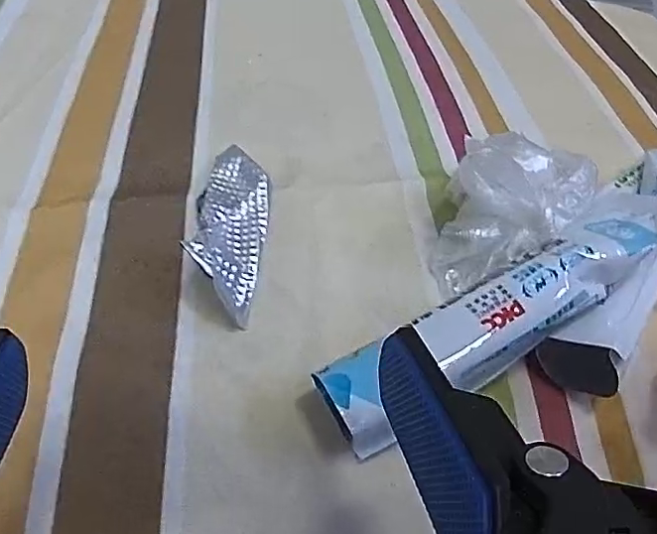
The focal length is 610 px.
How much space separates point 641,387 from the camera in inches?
7.80

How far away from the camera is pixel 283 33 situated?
32.9 centimetres

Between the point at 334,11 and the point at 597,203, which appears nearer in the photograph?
the point at 597,203

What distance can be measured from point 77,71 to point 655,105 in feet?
1.089

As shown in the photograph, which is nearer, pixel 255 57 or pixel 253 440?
pixel 253 440

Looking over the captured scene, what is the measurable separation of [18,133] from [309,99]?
14.0 centimetres

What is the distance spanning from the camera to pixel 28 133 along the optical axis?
0.252 meters

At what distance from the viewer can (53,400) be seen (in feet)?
0.567

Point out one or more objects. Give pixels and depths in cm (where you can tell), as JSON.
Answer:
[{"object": "silver foil wrapper", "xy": [232, 232], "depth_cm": 20.8}, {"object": "white-and-blue rolled packet", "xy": [482, 337], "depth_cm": 16.6}, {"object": "crumpled clear plastic bag", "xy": [512, 198]}]

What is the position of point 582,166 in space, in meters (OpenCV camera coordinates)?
(0.100, -0.035, 0.222)

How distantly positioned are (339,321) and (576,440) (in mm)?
91

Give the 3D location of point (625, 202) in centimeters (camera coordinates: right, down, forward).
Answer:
(11.2, -2.0, 21.0)

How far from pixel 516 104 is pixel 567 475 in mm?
258

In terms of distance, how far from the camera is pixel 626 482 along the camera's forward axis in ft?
0.574

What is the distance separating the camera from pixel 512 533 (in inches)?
2.96

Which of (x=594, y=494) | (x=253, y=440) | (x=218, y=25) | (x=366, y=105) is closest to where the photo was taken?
(x=594, y=494)

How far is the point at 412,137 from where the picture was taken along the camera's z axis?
0.903 ft

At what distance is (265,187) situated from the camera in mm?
219
